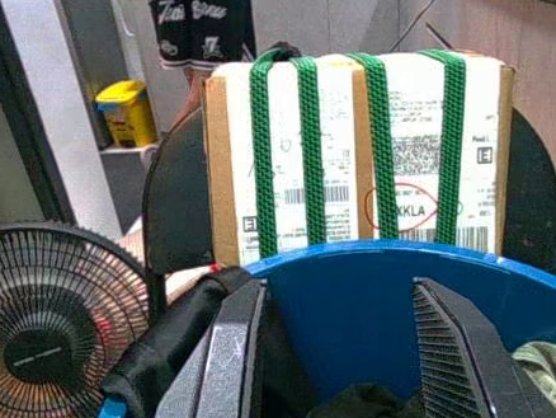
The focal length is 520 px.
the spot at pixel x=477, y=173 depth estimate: 0.396 meters
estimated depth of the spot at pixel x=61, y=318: 0.646 meters
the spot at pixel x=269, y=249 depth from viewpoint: 0.412 meters
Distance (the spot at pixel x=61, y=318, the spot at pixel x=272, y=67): 0.436 meters
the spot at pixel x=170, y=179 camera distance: 0.520 meters
